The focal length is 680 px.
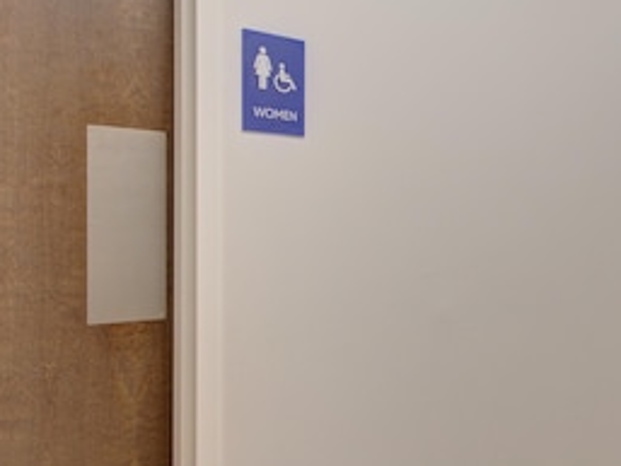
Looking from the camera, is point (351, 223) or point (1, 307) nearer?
point (1, 307)

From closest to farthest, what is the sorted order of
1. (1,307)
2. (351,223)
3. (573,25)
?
(1,307), (351,223), (573,25)

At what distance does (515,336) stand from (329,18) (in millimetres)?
1113

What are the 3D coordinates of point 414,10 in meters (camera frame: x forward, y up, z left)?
(1.92, 0.63, -0.30)

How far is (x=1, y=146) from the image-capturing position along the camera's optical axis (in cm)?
153

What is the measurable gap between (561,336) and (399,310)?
0.70 m

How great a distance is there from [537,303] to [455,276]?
373 millimetres

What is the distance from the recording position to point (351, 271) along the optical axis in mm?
1805

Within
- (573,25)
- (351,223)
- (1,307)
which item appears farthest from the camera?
(573,25)

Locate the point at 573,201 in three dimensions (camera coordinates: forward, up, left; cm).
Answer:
(225, 11, -92)

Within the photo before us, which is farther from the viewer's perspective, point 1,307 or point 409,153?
point 409,153

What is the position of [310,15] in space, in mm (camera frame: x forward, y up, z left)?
(1756, 543, -16)

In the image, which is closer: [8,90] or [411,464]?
[8,90]

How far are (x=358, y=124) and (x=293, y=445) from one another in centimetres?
83

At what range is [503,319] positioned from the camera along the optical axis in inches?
81.8

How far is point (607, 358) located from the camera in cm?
234

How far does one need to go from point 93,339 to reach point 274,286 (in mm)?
397

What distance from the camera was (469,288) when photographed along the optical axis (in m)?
2.01

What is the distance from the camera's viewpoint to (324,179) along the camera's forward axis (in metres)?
1.77

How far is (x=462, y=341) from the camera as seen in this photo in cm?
199

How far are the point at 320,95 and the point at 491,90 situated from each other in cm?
61

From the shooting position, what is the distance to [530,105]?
2148mm

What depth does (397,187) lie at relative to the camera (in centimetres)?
188
